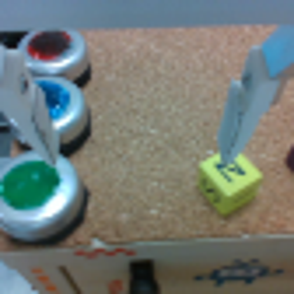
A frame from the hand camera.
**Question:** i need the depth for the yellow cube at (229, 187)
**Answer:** Approx. 27.5 cm

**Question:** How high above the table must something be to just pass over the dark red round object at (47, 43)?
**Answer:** Approx. 4.2 cm

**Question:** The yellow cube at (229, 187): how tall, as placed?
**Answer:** Approx. 3.5 cm

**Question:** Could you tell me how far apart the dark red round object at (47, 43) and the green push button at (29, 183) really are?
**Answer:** Approx. 15.7 cm

